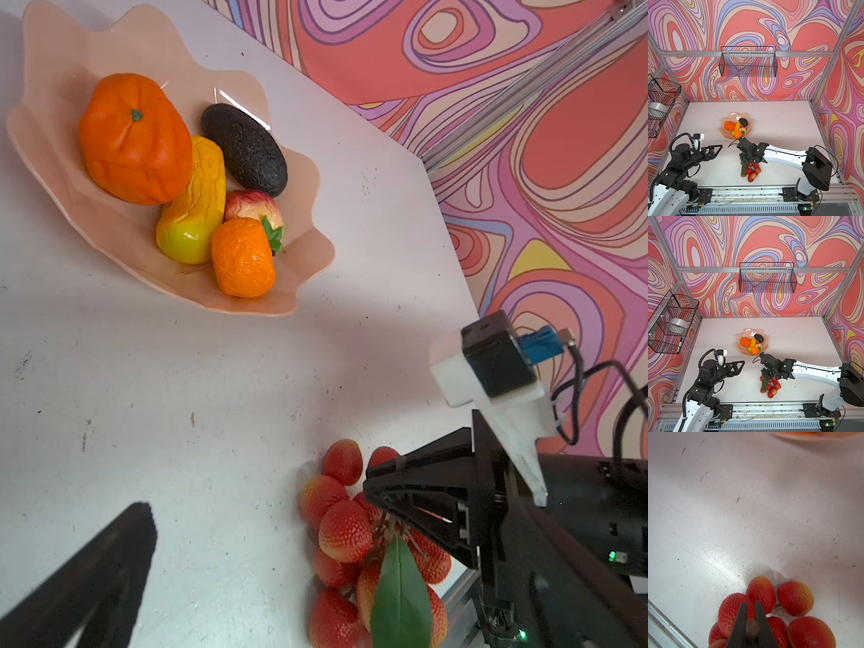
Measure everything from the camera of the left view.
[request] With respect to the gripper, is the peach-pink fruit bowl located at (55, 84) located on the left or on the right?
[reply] left
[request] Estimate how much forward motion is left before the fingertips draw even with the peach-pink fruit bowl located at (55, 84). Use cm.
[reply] 22.0
